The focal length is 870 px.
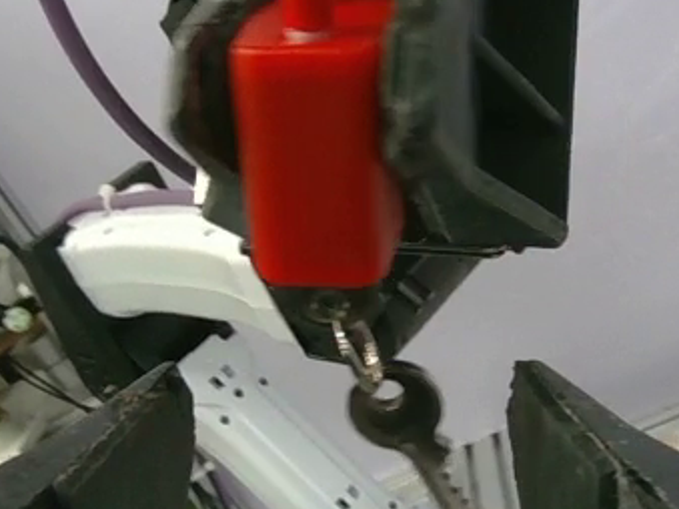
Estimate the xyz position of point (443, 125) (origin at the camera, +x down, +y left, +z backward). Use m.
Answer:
(-0.015, -0.012, -0.100)

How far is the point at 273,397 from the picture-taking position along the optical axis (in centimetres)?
53.4

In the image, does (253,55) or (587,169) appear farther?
(587,169)

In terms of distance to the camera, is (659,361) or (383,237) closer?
(383,237)

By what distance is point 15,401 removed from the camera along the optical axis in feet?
4.602

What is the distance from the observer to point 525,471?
0.429ft

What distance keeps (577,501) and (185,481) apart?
6.7 centimetres

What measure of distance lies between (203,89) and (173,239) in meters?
0.333

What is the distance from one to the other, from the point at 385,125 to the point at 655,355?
77.4cm

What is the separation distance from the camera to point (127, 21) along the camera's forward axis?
70.4cm

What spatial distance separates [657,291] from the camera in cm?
78.1

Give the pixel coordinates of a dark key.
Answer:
(399,413)

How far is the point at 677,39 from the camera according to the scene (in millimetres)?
690

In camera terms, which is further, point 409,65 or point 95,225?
point 95,225

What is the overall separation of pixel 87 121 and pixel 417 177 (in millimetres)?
680

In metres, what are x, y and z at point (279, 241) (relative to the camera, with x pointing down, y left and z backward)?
(-0.002, 0.007, -0.106)

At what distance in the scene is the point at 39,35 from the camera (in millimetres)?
712

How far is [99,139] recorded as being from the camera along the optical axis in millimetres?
746
